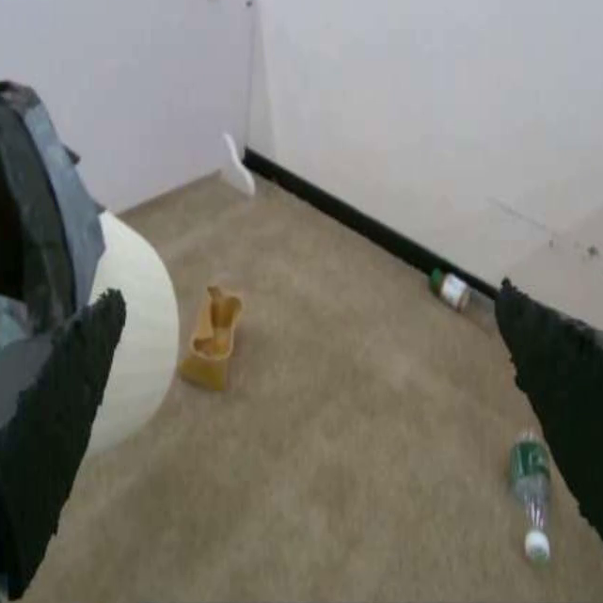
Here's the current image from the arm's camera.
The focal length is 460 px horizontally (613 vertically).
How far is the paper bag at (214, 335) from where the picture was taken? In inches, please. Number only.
33.9
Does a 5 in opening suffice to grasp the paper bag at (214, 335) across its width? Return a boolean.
true
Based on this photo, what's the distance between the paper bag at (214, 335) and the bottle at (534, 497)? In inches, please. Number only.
22.8
